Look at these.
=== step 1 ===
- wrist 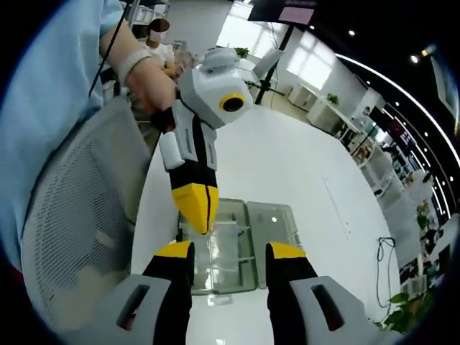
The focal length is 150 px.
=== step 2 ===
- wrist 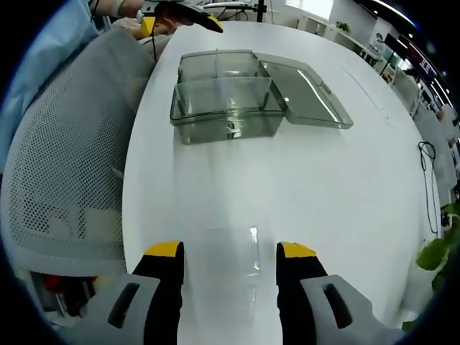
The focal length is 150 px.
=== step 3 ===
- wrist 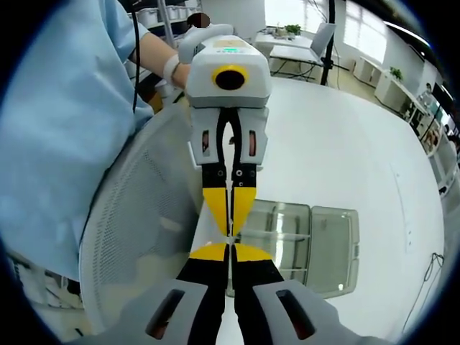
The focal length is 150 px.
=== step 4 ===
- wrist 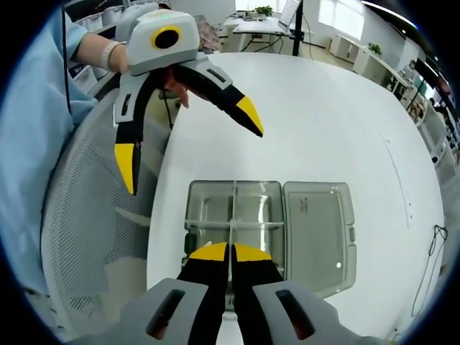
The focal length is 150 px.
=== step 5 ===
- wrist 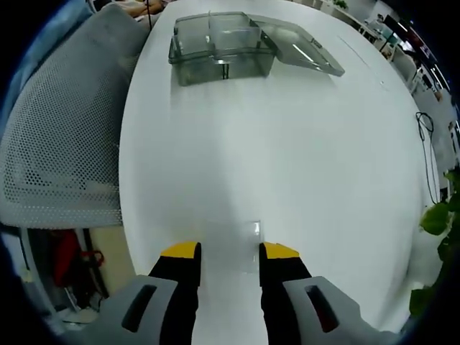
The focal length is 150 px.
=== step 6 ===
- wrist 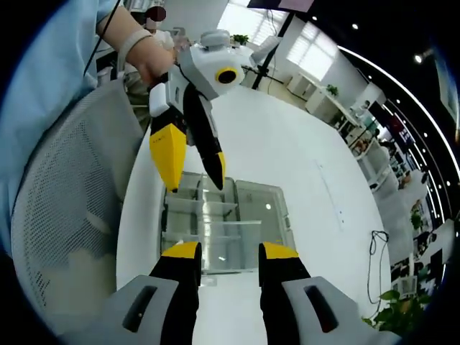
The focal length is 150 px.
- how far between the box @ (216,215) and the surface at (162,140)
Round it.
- approx. 7 inches
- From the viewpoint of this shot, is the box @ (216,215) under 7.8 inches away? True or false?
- false
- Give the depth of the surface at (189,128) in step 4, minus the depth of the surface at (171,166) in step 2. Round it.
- 5 inches
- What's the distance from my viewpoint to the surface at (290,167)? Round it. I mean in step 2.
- approx. 6 inches
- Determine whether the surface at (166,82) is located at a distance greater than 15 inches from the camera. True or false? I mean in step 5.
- false
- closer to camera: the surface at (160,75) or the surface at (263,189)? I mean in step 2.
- the surface at (263,189)
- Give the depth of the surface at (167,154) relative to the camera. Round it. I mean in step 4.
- approx. 11 inches
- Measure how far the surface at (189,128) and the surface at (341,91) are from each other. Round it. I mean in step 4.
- approx. 20 inches
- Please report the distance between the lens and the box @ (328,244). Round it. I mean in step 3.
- approx. 8 inches
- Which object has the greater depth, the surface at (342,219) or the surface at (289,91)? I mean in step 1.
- the surface at (289,91)
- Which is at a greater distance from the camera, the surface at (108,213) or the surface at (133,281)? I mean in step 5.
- the surface at (108,213)
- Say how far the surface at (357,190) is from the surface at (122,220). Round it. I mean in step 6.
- approx. 35 inches
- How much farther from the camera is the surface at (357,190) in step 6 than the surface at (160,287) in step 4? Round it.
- 20 inches
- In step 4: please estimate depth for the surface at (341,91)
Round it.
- approx. 14 inches
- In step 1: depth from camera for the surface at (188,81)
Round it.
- approx. 5 inches
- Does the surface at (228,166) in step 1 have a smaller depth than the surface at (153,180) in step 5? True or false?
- false
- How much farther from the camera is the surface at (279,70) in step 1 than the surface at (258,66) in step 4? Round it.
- 129 inches
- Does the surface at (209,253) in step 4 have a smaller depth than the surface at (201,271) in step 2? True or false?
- true
